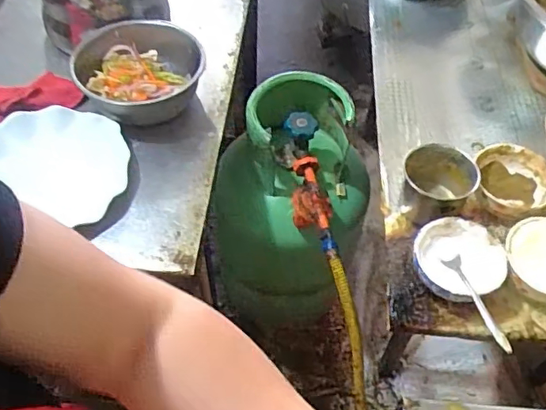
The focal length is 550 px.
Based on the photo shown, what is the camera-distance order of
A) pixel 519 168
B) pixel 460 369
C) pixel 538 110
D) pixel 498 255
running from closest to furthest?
pixel 498 255 < pixel 519 168 < pixel 538 110 < pixel 460 369

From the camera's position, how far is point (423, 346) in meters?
1.341

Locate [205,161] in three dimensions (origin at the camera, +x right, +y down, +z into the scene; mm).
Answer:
(-101, -66, 824)

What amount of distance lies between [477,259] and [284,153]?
411mm

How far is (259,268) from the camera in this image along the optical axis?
1.115m

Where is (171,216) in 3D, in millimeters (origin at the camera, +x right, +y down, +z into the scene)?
(-139, 16, 754)

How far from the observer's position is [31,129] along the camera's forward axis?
0.782 m

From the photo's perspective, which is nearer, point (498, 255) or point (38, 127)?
point (498, 255)

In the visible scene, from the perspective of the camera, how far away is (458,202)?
708mm

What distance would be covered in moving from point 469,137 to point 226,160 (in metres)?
0.442

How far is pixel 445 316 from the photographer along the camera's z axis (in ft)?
2.228

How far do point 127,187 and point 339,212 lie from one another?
0.417 meters

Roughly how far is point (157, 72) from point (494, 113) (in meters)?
0.550

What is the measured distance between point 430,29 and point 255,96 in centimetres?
36.3

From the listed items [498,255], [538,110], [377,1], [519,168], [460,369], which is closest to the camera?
[498,255]

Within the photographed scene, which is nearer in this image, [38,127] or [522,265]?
[522,265]

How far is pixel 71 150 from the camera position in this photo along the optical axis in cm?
77.9

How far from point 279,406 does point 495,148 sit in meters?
0.579

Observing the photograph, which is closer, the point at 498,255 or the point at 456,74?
the point at 498,255

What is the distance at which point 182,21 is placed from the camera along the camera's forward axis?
1.012 meters

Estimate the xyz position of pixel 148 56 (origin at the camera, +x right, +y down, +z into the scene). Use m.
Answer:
(-0.199, -0.237, 0.879)

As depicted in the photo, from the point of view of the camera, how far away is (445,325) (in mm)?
677

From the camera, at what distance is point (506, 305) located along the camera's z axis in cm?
68.7
